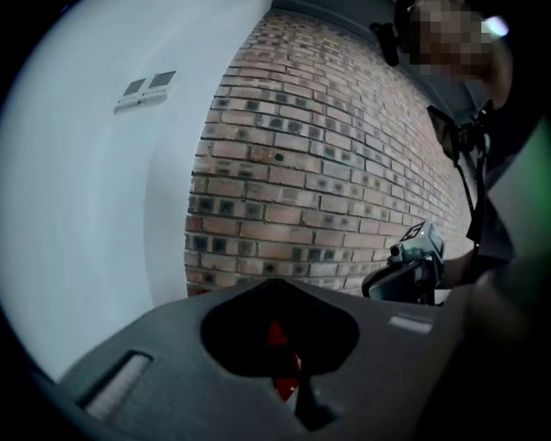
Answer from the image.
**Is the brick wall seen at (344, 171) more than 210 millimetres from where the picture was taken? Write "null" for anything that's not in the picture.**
Yes.

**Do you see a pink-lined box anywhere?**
No.

